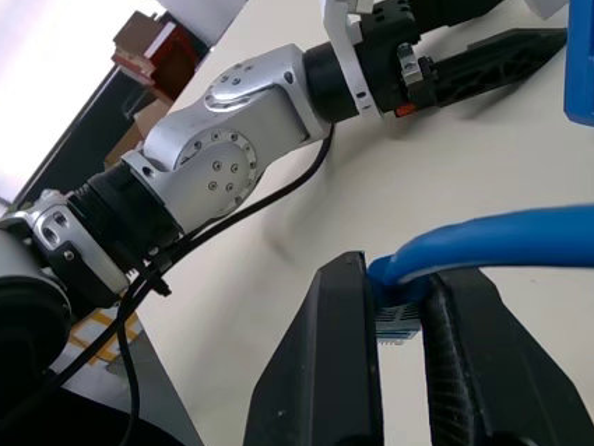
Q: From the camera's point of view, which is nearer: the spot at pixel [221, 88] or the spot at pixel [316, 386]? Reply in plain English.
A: The nearer to the camera, of the spot at pixel [221, 88] and the spot at pixel [316, 386], is the spot at pixel [316, 386].
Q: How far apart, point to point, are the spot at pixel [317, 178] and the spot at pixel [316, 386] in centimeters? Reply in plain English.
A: The estimated distance from the spot at pixel [316, 386] to the spot at pixel [317, 178] is 34.4 cm.
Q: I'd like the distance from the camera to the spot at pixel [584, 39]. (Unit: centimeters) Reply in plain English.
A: From where the picture was taken, the spot at pixel [584, 39] is about 20.2 cm away.
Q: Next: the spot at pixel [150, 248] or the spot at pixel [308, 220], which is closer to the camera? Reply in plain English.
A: Of the spot at pixel [150, 248] and the spot at pixel [308, 220], the one in front from the camera's view is the spot at pixel [150, 248].
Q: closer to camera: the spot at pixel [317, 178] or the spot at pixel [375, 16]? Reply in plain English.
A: For the spot at pixel [317, 178] versus the spot at pixel [375, 16], closer to the camera is the spot at pixel [375, 16].
